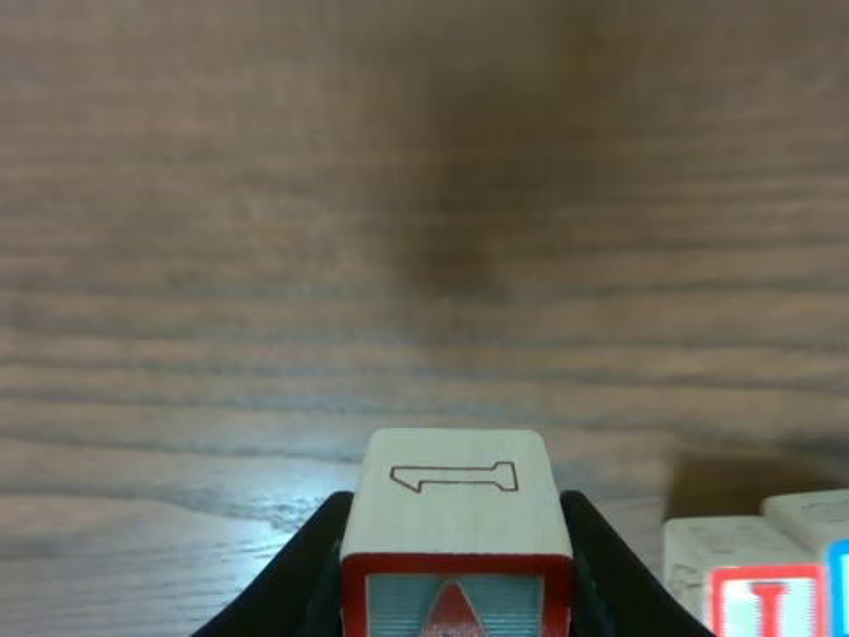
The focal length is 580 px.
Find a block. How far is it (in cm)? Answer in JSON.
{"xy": [457, 554], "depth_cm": 7.2}
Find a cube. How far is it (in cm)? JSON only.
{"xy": [743, 581], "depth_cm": 14.1}
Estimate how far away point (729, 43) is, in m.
0.164
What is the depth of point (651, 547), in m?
0.171
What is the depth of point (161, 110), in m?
0.163
